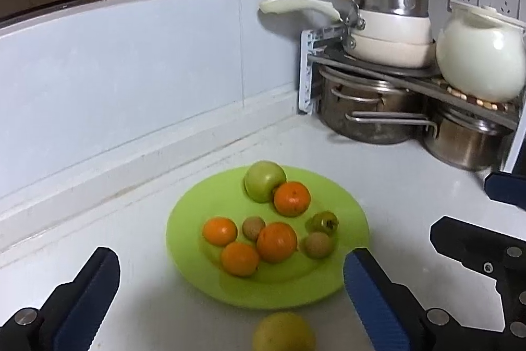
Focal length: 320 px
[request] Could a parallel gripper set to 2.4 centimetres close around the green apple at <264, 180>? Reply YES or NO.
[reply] NO
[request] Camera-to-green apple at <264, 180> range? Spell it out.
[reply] thirty-eight centimetres
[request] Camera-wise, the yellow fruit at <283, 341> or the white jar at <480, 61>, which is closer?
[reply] the yellow fruit
